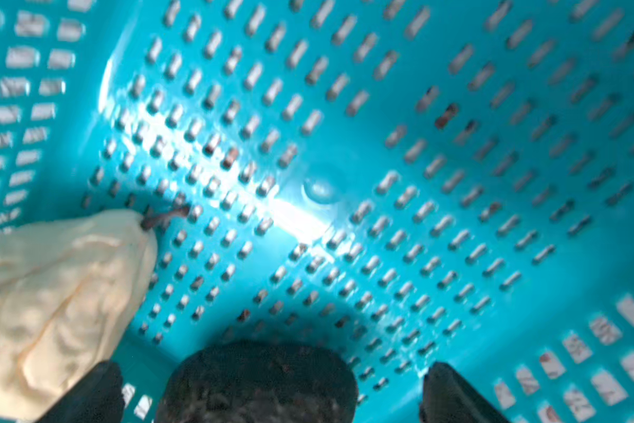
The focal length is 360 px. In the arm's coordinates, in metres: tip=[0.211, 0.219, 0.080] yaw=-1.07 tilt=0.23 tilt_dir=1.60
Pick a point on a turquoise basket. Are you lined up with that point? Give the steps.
Turquoise basket: at (445, 84)
Spot straight below the gripper: (301, 252)
Gap right in the picture ≈ 0.047 m
Gap up in the picture ≈ 0.065 m
Picture right, in the arm's axes = (cos(yaw), sin(yaw)) = (cos(-1.07), sin(-1.07)) = (0.480, -0.877)
Picture up, in the arm's axes = (-sin(yaw), cos(yaw)) = (0.877, 0.480)
Move = gap right × picture right + gap up × picture up = 0.047 × (0.480, -0.877) + 0.065 × (0.877, 0.480) = (0.080, -0.010) m
Goal = tip + move = (0.211, 0.219) + (0.080, -0.010) = (0.291, 0.209) m
Length of the move = √(0.080² + (-0.010)²) = 0.081 m
Lined up (within 0.02 m)? 0.081 ≥ 0.02, so no
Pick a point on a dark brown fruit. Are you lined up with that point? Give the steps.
Dark brown fruit: at (255, 415)
Spot straight below the gripper: (301, 252)
Gap right in the picture ≈ -0.013 m
Gap up in the picture ≈ -0.050 m
Picture right, in the arm's axes = (cos(yaw), sin(yaw)) = (cos(-1.07), sin(-1.07)) = (0.480, -0.877)
Picture up, in the arm's axes = (-sin(yaw), cos(yaw)) = (0.877, 0.480)
Move = gap right × picture right + gap up × picture up = -0.013 × (0.480, -0.877) + (-0.050) × (0.877, 0.480) = (-0.050, -0.013) m
Goal = tip + move = (0.211, 0.219) + (-0.050, -0.013) = (0.161, 0.206) m
Length of the move = √((-0.050)² + (-0.013)²) = 0.052 m
Lined up (within 0.02 m)? 0.052 ≥ 0.02, so no
